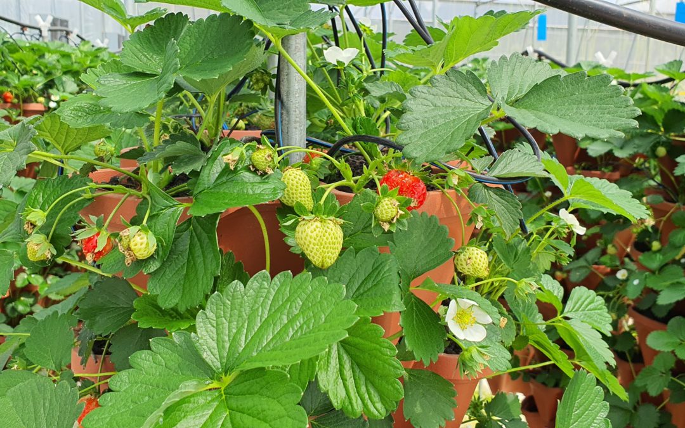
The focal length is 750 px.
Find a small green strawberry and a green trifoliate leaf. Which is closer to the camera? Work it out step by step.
Small green strawberry: pixel (319, 239), depth ≈ 52.4 cm
Green trifoliate leaf: pixel (194, 393), depth ≈ 44.2 cm
Depths: 44.2 < 52.4
Closer: green trifoliate leaf
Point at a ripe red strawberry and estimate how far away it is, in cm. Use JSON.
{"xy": [406, 186], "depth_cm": 57.6}
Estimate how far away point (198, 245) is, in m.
0.541
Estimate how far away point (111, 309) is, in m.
0.612
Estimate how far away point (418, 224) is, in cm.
58.5
